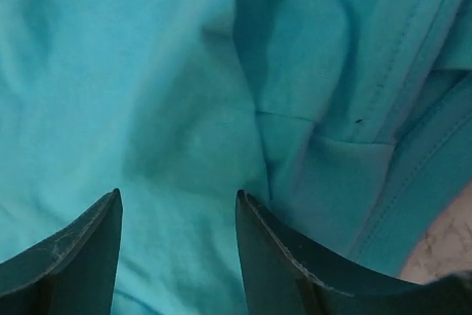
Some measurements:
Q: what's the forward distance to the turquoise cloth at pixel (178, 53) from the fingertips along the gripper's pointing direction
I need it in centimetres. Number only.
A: 3.1
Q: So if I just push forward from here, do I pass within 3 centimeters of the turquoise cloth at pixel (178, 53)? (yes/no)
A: no
